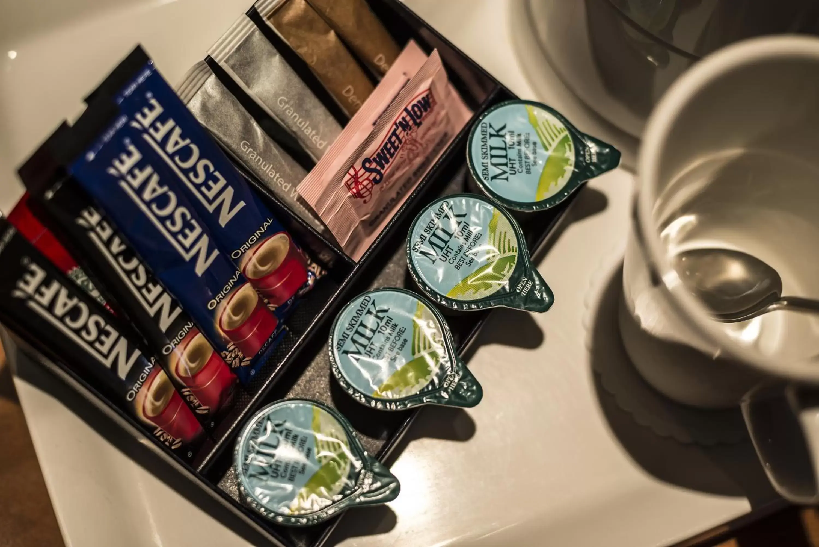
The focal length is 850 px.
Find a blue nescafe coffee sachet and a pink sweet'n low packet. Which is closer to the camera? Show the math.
Blue nescafe coffee sachet: at (168, 234), depth ≈ 23.8 cm
Pink sweet'n low packet: at (386, 149), depth ≈ 28.9 cm
Compare the depths: 23.8 < 28.9
Closer to the camera: blue nescafe coffee sachet
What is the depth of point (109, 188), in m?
0.223
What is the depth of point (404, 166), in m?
0.298
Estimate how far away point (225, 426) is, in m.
0.267
